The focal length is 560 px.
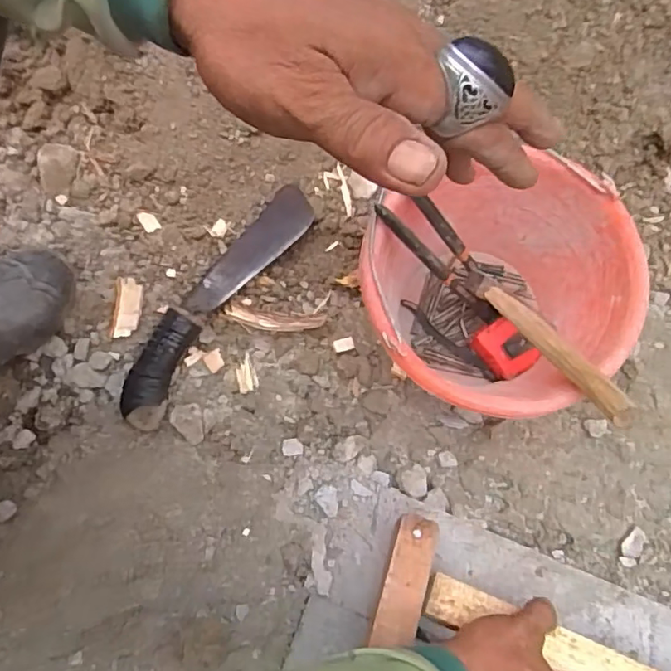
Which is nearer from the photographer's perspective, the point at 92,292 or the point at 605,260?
the point at 605,260

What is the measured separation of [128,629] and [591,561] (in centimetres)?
45.2

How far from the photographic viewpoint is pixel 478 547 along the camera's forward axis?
0.559m

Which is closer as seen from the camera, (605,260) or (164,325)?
(605,260)

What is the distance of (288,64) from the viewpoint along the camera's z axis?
204 millimetres

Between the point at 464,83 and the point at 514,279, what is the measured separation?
451mm

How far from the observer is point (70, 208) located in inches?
26.01

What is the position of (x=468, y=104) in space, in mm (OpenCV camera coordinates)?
(53, -93, 228)

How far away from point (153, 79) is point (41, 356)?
13.62 inches

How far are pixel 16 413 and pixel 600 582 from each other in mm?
621

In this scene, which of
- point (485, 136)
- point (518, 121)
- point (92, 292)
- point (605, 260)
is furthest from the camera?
point (92, 292)

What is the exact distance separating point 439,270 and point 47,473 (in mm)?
446

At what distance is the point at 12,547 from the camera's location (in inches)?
21.26

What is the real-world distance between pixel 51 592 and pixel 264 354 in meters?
0.311

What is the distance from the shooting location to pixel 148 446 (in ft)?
1.932

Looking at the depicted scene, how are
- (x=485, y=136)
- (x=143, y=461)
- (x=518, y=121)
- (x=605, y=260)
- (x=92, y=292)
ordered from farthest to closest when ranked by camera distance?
(x=92, y=292), (x=143, y=461), (x=605, y=260), (x=518, y=121), (x=485, y=136)

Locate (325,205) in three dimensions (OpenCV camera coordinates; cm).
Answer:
(-1.2, -15.8, 68.2)

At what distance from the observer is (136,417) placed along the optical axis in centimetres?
56.7

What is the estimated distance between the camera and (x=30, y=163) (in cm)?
66.0

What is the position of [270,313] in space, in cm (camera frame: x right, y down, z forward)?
(-7.4, -2.5, 63.8)

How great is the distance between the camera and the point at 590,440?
1.960 feet

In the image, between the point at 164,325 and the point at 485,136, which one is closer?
the point at 485,136

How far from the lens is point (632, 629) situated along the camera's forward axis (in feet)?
1.745
